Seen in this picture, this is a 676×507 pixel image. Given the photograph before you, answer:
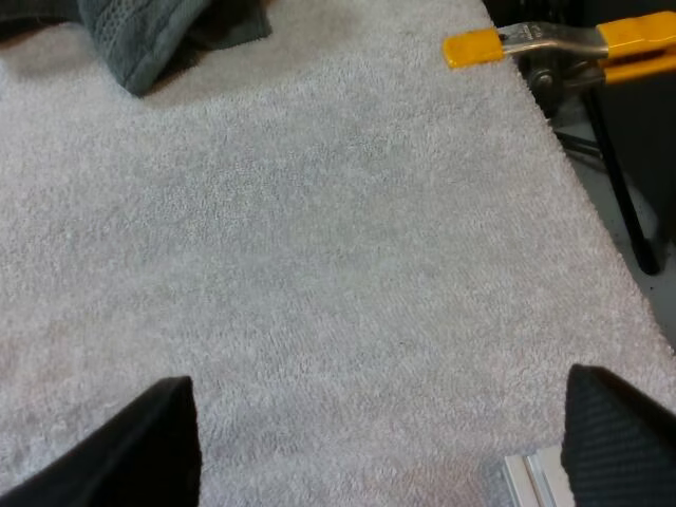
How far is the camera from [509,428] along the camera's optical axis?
263 millimetres

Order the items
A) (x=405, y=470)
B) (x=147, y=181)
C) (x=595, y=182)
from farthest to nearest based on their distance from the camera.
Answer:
(x=595, y=182)
(x=147, y=181)
(x=405, y=470)

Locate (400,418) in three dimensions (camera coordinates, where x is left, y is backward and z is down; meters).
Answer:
(-0.023, -0.267, 0.064)

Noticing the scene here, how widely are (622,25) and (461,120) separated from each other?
0.393 feet

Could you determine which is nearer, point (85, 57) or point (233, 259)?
point (233, 259)

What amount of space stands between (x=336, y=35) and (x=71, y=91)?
0.533 feet

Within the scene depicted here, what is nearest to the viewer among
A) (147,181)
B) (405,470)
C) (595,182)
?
(405,470)

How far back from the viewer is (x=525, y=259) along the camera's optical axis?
0.300 m

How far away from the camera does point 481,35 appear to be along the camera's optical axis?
0.367 metres

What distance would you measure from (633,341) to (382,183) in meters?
0.138

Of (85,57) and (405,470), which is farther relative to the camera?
(85,57)

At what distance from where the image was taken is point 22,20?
41.9 cm

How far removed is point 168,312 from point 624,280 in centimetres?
21.1

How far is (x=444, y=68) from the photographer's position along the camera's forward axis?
0.366m

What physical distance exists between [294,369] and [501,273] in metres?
0.104

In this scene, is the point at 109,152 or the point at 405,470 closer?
the point at 405,470

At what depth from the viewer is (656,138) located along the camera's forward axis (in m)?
0.781

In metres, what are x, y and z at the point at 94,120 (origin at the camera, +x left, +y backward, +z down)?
(0.144, -0.372, -0.082)

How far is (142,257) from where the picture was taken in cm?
32.0

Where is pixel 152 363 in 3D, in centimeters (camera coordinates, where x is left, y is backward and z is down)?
(8.6, -28.8, 4.5)

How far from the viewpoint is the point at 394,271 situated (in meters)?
0.302

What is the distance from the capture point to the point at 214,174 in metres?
0.342

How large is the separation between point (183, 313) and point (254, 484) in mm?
87
